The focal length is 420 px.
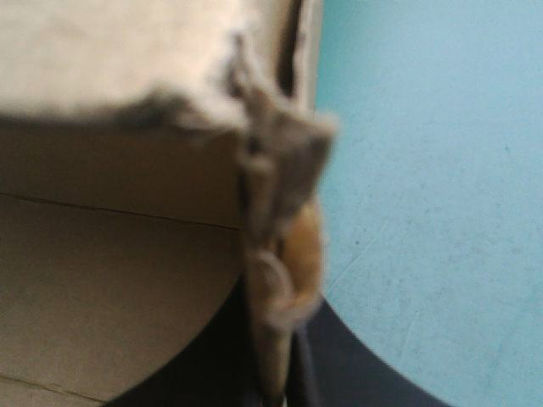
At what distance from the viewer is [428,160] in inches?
10.79

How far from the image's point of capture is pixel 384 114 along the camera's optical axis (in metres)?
0.297

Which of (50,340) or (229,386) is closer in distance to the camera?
(229,386)

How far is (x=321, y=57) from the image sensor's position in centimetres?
32.9

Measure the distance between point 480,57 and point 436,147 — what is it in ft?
0.299

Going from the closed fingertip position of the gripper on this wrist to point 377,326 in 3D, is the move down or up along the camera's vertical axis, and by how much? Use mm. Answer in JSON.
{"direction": "down", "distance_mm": 44}

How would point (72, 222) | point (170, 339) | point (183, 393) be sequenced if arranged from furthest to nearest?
point (72, 222), point (170, 339), point (183, 393)

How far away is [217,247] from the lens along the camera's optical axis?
24.7 centimetres

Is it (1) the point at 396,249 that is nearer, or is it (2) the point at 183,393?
(2) the point at 183,393

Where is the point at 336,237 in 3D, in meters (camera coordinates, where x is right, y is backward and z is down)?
(0.040, -0.252, 0.033)

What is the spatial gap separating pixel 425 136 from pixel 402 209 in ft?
0.193

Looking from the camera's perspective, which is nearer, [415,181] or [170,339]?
[170,339]

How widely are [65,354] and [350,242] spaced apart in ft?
0.552

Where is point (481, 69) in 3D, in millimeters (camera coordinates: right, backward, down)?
(154, -309, -84)

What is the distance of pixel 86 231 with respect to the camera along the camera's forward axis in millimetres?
254

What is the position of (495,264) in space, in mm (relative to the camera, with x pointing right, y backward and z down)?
(126, -236, 45)

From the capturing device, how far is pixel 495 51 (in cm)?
31.6

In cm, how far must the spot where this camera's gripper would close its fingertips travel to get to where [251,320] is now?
3.5

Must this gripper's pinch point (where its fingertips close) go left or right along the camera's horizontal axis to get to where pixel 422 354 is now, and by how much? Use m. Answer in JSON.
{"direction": "right", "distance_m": 0.076}

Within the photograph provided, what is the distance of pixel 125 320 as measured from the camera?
0.756ft

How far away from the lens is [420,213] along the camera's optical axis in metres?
0.256

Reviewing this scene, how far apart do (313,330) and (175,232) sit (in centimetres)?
18.1

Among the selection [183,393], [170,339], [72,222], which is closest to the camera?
[183,393]

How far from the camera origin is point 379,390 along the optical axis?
2.50 inches

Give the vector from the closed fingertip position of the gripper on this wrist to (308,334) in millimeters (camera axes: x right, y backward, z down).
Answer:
(6, 40, -3)

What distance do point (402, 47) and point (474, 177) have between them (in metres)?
0.121

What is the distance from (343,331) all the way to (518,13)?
350 mm
